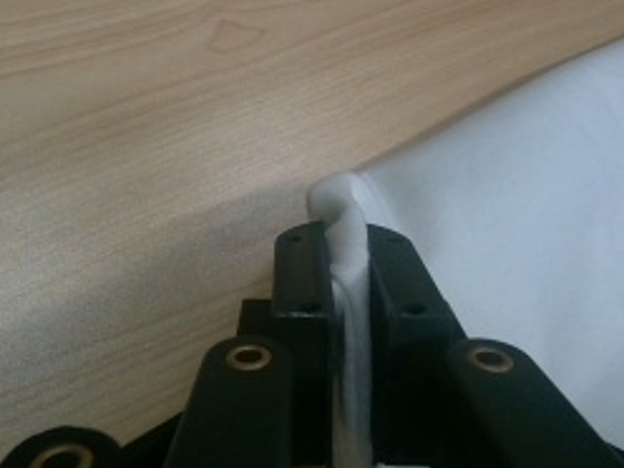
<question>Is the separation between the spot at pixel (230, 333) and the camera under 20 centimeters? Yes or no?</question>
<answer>yes</answer>
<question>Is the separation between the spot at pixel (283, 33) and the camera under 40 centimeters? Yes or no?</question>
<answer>yes</answer>
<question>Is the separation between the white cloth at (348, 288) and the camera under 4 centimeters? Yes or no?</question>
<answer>no</answer>
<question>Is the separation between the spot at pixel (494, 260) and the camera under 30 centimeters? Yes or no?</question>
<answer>yes</answer>
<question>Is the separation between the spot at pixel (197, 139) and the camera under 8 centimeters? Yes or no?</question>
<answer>no</answer>
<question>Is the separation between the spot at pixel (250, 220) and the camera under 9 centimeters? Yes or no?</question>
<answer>no</answer>
